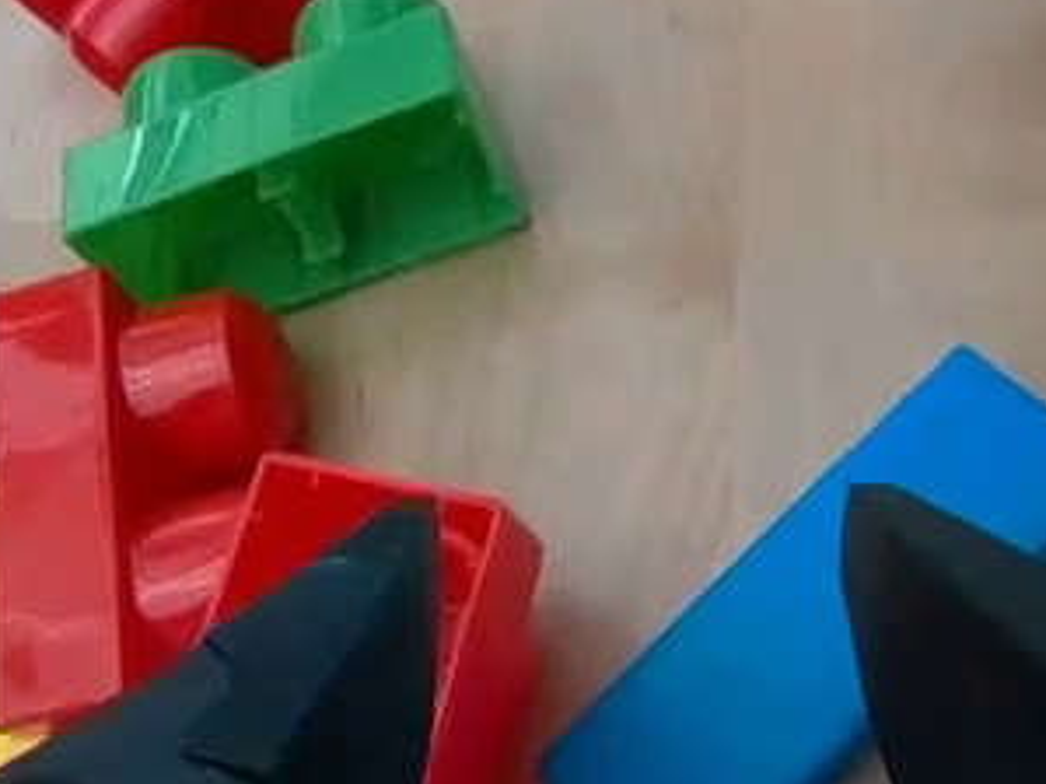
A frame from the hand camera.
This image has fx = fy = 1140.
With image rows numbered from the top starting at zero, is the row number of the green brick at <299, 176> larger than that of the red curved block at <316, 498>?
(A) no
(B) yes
A
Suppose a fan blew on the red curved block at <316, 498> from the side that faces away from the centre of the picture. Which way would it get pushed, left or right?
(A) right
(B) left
A
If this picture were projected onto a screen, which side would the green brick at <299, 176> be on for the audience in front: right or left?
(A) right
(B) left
B
